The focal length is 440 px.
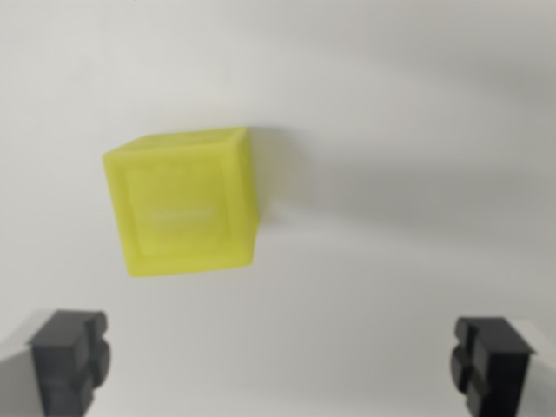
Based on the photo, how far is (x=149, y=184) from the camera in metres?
0.18

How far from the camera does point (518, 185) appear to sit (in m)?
0.23

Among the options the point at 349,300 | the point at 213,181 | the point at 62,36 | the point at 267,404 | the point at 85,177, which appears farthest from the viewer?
the point at 267,404

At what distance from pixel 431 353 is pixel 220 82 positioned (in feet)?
0.64

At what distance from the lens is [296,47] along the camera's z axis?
214 mm

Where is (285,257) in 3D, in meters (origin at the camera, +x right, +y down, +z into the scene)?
(0.000, 0.027, 0.246)

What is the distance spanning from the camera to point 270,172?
9.13 inches

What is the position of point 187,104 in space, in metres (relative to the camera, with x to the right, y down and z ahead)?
(-0.049, -0.053, 0.222)

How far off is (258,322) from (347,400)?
76 mm

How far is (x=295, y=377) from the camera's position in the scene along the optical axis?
0.880 ft

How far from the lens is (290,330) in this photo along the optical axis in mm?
259

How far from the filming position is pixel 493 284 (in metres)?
0.25

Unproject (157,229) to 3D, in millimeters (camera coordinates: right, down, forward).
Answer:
(-54, 8, 188)

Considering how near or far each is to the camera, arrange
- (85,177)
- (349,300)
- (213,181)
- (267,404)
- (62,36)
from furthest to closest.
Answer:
(267,404) > (349,300) > (85,177) > (62,36) > (213,181)

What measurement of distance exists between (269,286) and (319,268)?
3.0cm

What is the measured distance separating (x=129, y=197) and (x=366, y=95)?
0.12m

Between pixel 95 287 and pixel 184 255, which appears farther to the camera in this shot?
pixel 95 287

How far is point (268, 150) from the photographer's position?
229 mm

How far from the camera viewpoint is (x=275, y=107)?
0.22 meters

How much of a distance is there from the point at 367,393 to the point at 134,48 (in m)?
0.23

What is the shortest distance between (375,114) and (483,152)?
60 millimetres

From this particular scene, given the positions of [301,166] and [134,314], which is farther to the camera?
[134,314]
